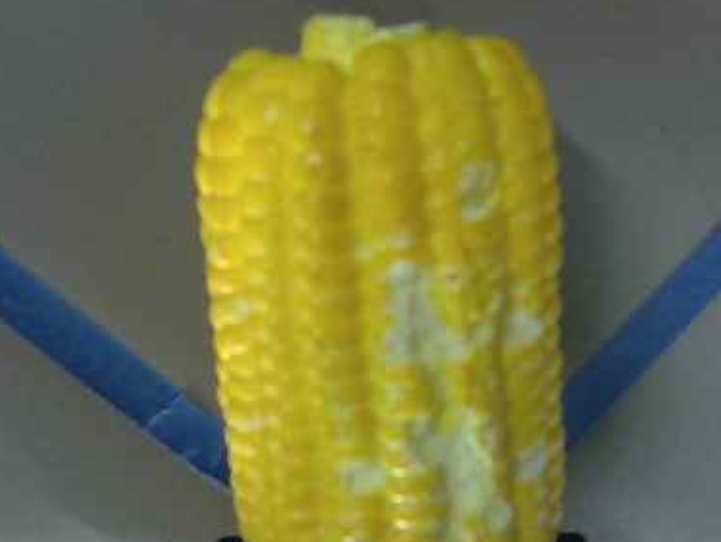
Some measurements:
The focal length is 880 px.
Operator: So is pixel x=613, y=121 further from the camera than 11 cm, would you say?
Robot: Yes
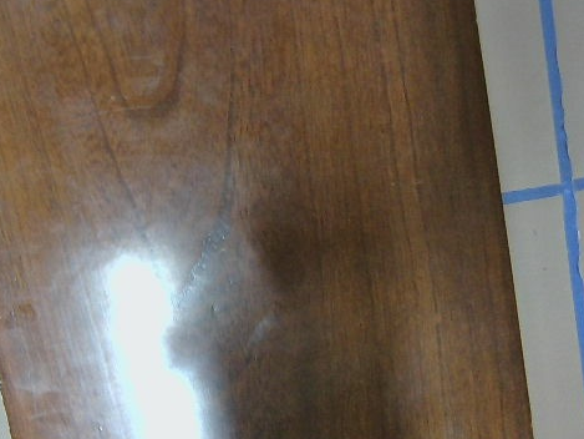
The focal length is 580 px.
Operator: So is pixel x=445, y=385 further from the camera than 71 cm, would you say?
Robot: No
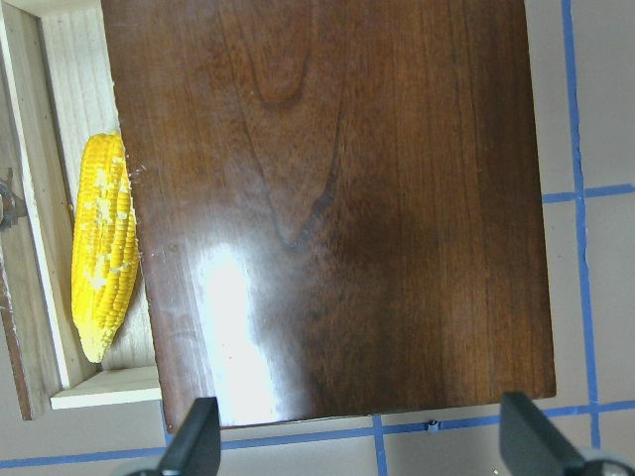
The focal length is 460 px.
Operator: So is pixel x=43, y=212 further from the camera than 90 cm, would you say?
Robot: No
